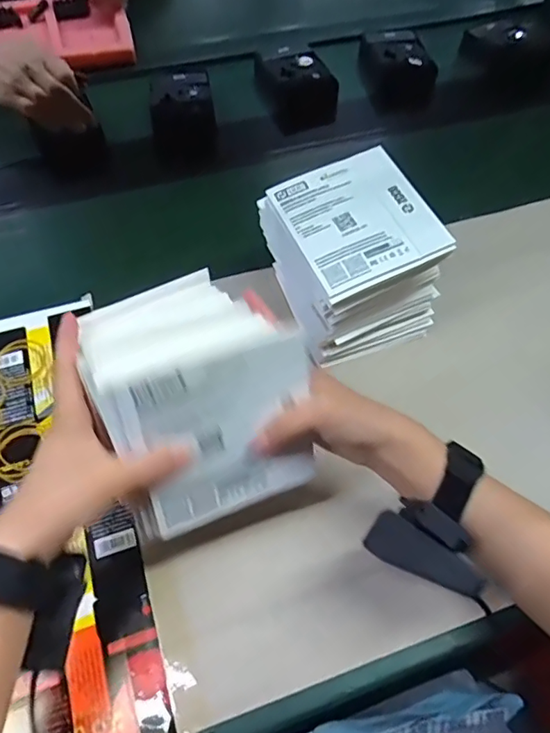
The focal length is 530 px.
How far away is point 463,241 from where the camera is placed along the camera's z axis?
0.55m

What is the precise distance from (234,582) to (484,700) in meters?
0.23

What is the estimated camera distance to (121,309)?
0.37 m

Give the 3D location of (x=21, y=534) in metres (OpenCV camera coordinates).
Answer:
(-0.133, 0.088, 0.276)

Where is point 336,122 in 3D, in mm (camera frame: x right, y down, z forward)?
(91, -363, 782)

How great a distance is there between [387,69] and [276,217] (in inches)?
19.50

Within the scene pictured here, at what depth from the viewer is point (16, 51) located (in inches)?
24.57

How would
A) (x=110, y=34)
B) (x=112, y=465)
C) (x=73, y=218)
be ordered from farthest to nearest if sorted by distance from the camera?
1. (x=110, y=34)
2. (x=73, y=218)
3. (x=112, y=465)

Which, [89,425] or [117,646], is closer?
[89,425]

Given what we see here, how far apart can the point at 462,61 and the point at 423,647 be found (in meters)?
0.89

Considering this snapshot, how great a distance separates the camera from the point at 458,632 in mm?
377

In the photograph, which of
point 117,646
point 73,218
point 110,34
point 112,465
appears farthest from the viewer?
point 110,34

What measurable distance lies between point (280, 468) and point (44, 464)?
0.484ft

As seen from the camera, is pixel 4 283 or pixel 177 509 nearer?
pixel 177 509

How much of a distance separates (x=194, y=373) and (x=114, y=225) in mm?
433

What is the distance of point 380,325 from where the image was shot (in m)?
0.48

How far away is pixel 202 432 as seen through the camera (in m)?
0.32

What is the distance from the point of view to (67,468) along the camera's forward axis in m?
0.29

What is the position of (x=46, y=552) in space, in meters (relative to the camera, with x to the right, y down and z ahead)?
(-0.123, 0.100, 0.282)

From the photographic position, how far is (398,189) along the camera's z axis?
17.40 inches

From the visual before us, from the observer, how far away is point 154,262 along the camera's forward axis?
0.67 metres

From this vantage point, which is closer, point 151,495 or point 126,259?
point 151,495

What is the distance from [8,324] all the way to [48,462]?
0.27m
